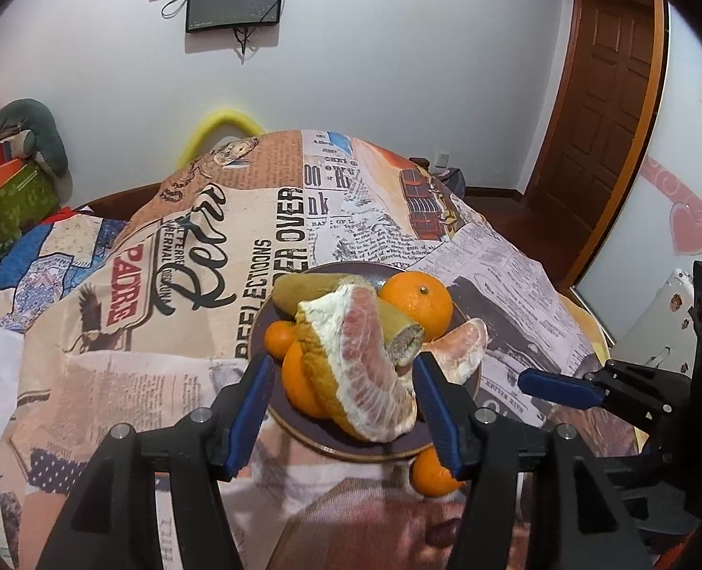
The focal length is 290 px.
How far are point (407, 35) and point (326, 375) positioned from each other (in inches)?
62.68

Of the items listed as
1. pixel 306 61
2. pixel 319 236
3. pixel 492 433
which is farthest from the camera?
pixel 306 61

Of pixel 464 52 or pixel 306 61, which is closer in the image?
pixel 306 61

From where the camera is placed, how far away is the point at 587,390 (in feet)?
0.394

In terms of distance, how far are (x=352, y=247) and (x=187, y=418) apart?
0.329 meters

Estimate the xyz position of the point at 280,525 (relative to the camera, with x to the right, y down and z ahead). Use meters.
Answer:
(-0.042, 0.150, 0.132)

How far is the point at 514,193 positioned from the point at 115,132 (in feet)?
8.832

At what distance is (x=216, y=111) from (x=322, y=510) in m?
1.427

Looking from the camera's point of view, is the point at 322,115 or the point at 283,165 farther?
the point at 322,115

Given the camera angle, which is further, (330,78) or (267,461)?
(330,78)

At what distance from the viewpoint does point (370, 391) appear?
6.19 inches

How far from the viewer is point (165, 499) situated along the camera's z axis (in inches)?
4.76

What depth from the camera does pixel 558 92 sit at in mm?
1340

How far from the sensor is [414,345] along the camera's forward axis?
194 mm

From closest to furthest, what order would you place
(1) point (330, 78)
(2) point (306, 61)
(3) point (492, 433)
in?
(3) point (492, 433), (2) point (306, 61), (1) point (330, 78)

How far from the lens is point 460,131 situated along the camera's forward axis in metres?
1.551

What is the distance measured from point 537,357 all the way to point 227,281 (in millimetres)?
345

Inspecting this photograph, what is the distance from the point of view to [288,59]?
1.000m

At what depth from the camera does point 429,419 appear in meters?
0.090

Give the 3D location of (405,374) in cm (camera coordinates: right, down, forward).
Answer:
(4.1, 6.6, 20.8)

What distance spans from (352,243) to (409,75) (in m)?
1.347

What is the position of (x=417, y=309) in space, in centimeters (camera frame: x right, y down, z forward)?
(5.1, 1.9, 22.1)

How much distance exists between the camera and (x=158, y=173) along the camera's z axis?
44.44 inches
